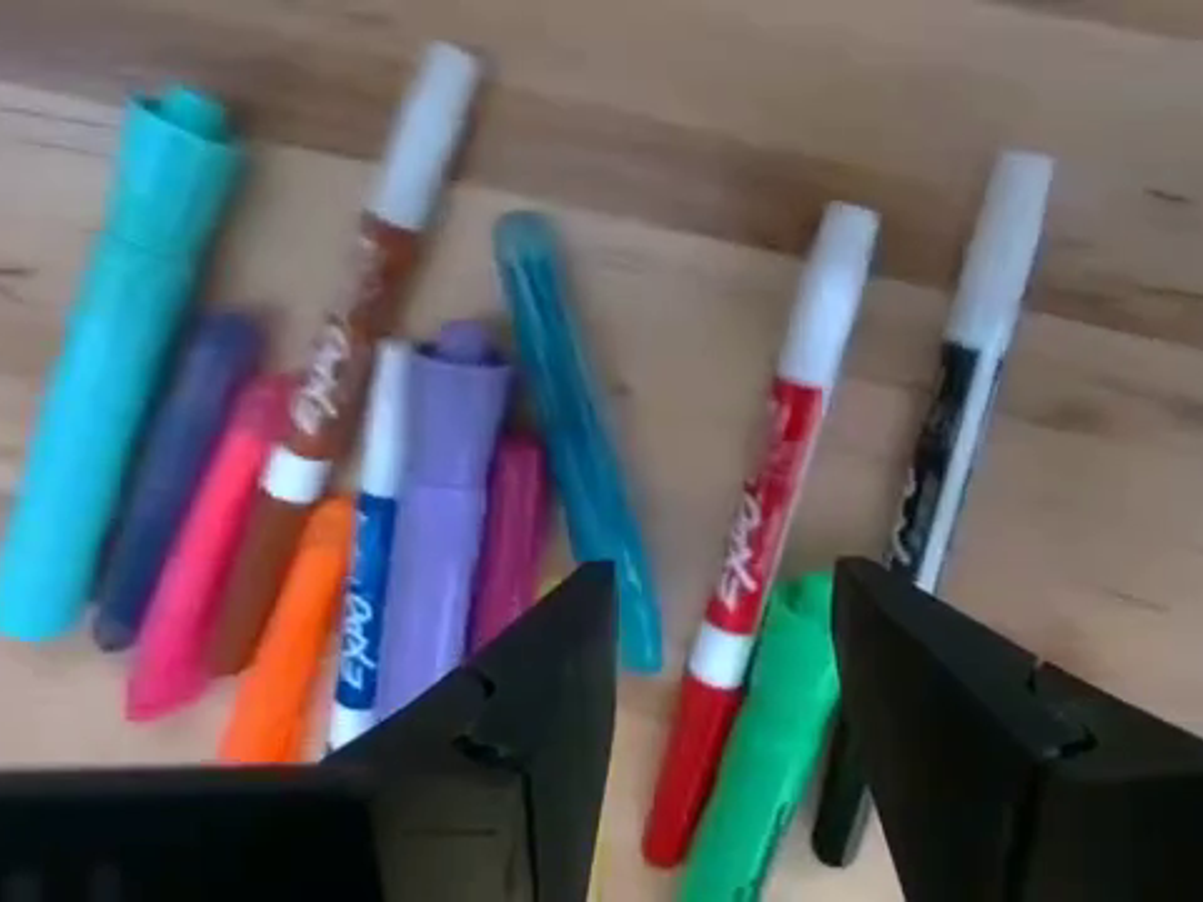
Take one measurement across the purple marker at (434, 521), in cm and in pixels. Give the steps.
True span ≈ 1.6 cm
Endpoints: (396, 517), (481, 527)
Span in pixels = √((481 − 396)² + (527 − 517)²) = 86 px
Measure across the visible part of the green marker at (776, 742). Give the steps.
True span ≈ 1.7 cm
Endpoints: (732, 729), (818, 756)
Span in pixels = √((818 − 732)² + (756 − 729)²) = 90 px
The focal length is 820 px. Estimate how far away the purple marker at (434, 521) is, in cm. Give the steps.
Distance from the camera = focal length × true span ÷ span in pixels = 820 × 1.6 ÷ 86 = 15.3 cm
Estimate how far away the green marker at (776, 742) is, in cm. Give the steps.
Distance from the camera = focal length × true span ÷ span in pixels = 820 × 1.7 ÷ 90 = 15.5 cm
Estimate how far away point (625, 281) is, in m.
0.147
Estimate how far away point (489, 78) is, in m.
0.141
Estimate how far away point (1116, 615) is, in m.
0.150
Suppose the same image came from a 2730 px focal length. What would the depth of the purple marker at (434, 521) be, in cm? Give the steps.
Distance from the camera = focal length × true span ÷ span in pixels = 2730 × 1.6 ÷ 86 = 50.8 cm
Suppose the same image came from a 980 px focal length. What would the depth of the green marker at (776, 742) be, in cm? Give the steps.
Distance from the camera = focal length × true span ÷ span in pixels = 980 × 1.7 ÷ 90 = 18.5 cm
